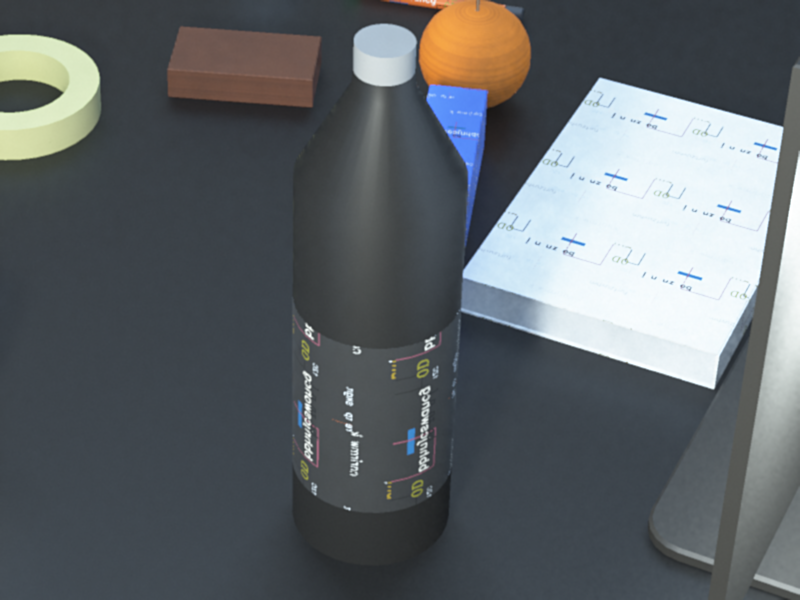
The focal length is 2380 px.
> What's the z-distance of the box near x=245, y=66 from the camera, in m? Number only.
1.64
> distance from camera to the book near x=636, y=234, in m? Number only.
1.50
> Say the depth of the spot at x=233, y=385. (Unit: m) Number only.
1.42
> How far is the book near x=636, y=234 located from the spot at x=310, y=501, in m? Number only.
0.32
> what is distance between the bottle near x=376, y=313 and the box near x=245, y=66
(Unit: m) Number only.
0.49
